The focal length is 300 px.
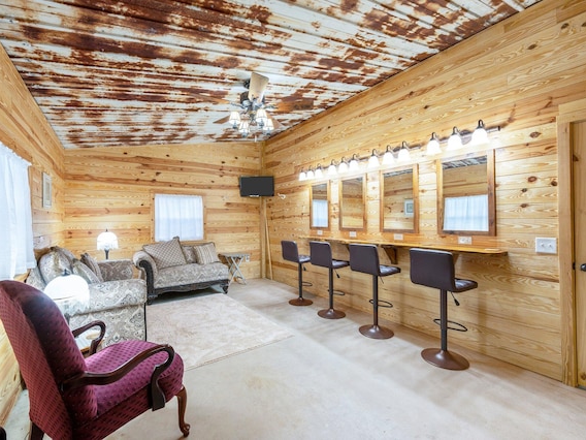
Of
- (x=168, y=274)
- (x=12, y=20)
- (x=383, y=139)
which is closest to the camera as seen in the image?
(x=12, y=20)

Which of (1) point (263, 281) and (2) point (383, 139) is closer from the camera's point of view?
(2) point (383, 139)

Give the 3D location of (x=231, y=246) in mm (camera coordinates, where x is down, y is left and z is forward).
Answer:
(549, 1295, 6205)

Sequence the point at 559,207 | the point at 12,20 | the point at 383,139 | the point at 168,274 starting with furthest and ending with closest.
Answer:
1. the point at 168,274
2. the point at 383,139
3. the point at 559,207
4. the point at 12,20

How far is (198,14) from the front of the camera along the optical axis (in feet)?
6.86

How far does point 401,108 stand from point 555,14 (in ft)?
4.70

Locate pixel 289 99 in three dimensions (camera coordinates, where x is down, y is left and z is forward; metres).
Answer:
(-1.59, 0.06, 3.97)

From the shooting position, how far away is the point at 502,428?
1.91 m

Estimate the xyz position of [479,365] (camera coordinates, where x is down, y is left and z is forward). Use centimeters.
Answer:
(127, -162, 270)

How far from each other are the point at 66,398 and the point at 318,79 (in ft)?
11.6

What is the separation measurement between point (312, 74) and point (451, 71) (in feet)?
4.68

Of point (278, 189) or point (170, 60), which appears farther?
point (278, 189)

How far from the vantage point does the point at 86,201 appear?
188 inches

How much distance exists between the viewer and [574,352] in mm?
2387

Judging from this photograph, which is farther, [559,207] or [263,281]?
[263,281]

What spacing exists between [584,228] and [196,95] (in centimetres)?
361

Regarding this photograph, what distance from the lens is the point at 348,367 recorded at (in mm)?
2625

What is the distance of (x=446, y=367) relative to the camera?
8.60 feet

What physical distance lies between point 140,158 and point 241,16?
3.89 meters

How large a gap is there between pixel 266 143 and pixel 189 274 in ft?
10.5

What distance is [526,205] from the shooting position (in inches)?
105

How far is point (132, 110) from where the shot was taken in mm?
3509

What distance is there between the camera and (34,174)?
2.70m
